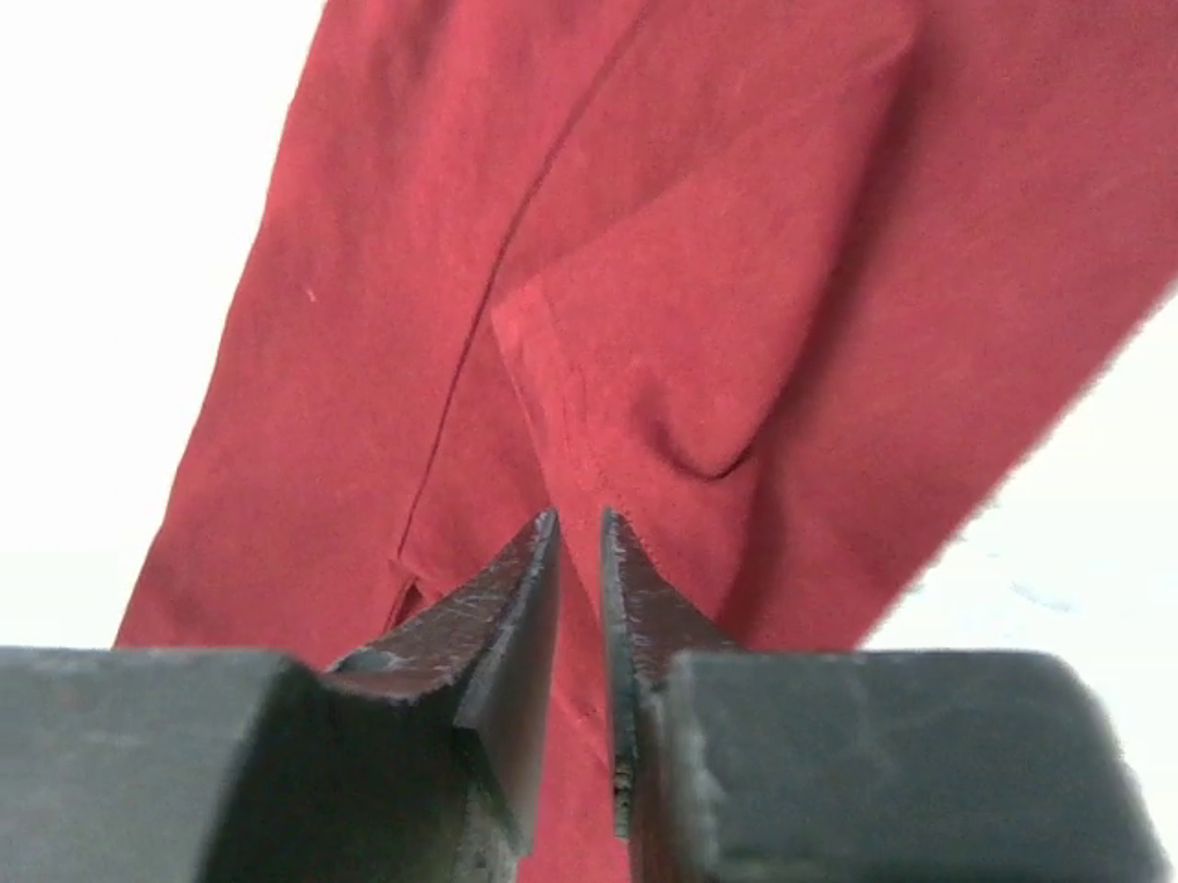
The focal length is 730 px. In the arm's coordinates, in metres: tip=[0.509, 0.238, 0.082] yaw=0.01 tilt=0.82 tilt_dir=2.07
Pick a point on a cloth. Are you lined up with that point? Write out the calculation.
Cloth: at (746, 275)
Spot straight below the gripper: (683, 470)
Error right in the picture ≈ 0.015 m
Error up in the picture ≈ 0.053 m
Picture right, in the arm's axes = (cos(yaw), sin(yaw)) = (cos(0.01), sin(0.01)) = (1.000, 0.010)
Picture up, in the arm's axes = (-sin(yaw), cos(yaw)) = (-0.010, 1.000)
Move = error right * picture right + error up * picture up = 0.015 * (1.000, 0.010) + 0.053 * (-0.010, 1.000) = (0.014, 0.053) m
Target = tip + move = (0.509, 0.238) + (0.014, 0.053) = (0.523, 0.291) m
Length of the move = sqrt(0.014^2 + 0.053^2) = 0.055 m
Lined up (within 0.02 m)? 0.055 >= 0.02, so no
